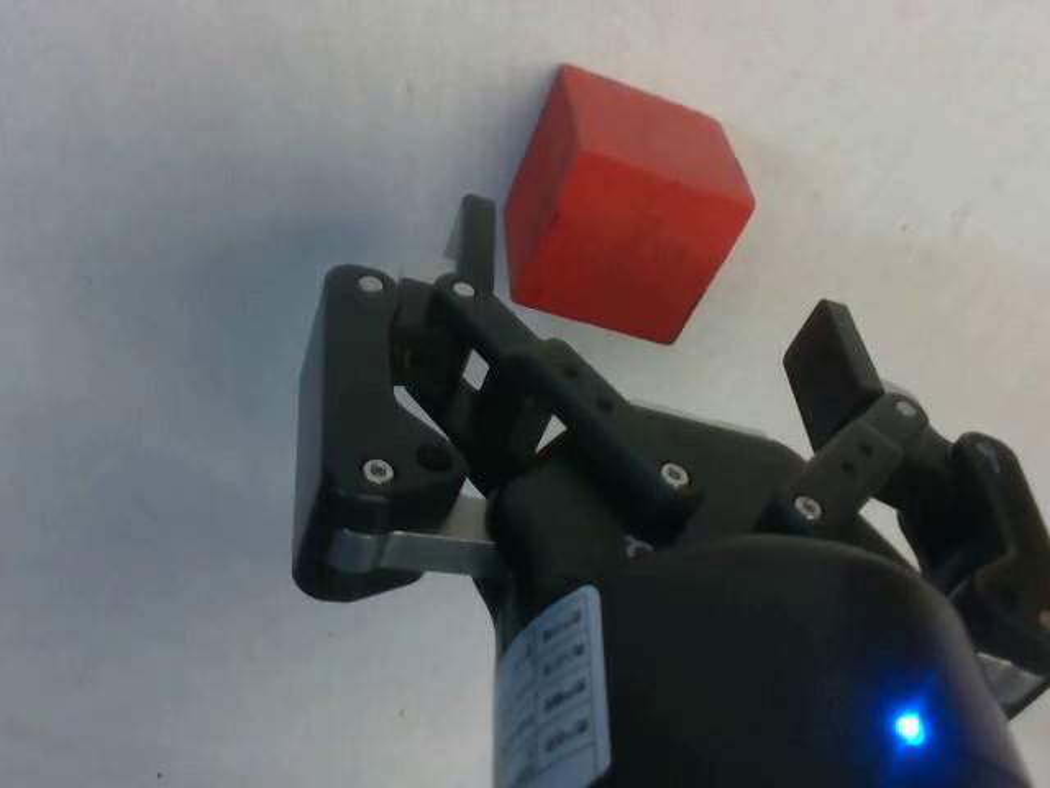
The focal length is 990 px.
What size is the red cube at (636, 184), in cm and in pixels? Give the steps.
Actual span: about 6.6 cm
Endpoints: (586, 320), (667, 102)
Span in the image = sqrt((667 - 586)^2 + (320 - 102)^2) = 233 px
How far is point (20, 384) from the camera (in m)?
0.340
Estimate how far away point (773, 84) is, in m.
0.287
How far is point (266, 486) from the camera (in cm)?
37.9
